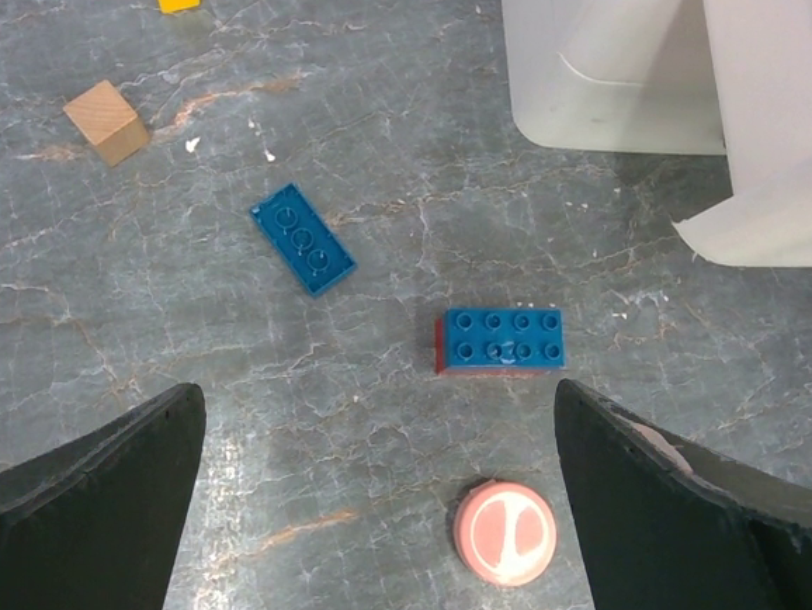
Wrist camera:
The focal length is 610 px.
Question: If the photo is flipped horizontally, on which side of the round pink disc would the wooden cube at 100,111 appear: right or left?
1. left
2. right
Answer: 2. right

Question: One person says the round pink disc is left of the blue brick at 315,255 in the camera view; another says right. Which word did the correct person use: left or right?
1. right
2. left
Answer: 1. right

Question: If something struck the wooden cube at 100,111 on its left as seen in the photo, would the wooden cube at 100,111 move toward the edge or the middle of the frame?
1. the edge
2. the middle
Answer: 2. the middle

